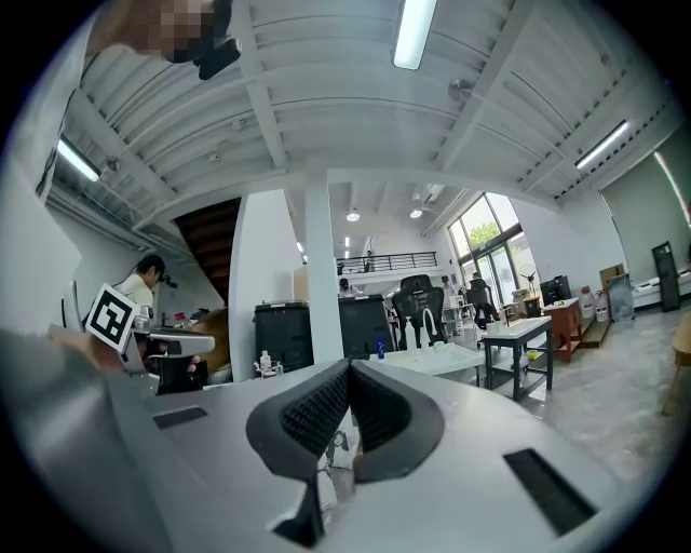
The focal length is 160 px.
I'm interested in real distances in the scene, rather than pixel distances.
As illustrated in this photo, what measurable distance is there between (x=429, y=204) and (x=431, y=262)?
270.1 centimetres

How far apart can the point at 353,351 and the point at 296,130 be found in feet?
7.407

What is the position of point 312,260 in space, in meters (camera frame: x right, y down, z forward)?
(-0.295, -0.137, 1.285)

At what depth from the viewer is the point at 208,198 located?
5.123 ft

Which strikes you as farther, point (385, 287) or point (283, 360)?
point (385, 287)

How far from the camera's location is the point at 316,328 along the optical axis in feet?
3.813

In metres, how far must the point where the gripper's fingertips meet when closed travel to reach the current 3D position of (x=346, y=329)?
1.440

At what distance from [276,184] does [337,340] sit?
5.908 ft

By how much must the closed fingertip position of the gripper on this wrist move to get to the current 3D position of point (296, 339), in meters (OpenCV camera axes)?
(-0.481, 0.516, 1.307)

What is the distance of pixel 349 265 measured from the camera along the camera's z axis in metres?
7.321

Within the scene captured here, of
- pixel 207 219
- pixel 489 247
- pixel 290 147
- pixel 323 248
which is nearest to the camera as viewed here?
pixel 323 248

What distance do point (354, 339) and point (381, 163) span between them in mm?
1933

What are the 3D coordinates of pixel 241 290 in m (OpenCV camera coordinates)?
(-1.123, 0.125, 1.517)

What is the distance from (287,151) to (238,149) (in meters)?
0.563

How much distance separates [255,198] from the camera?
6.179ft

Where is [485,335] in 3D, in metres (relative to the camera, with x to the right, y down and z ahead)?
(1.341, 0.567, 1.290)

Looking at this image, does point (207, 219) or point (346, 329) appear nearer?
point (346, 329)

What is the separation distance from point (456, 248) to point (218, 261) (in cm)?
835.4

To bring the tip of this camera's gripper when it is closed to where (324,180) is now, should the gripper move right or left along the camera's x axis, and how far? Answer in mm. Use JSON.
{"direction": "left", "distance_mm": 243}

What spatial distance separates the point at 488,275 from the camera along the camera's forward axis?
5.052 meters

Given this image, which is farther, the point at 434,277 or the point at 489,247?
the point at 434,277

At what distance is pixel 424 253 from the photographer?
7358 mm

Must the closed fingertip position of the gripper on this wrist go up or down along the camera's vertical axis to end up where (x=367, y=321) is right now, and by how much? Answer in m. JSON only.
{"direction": "down", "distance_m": 0.357}

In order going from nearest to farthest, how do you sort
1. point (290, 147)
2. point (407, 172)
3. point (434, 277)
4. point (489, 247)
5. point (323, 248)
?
1. point (323, 248)
2. point (290, 147)
3. point (407, 172)
4. point (489, 247)
5. point (434, 277)

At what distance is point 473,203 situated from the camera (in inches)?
204.84

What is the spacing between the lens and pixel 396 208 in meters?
7.312

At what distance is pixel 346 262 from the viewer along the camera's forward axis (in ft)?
23.963
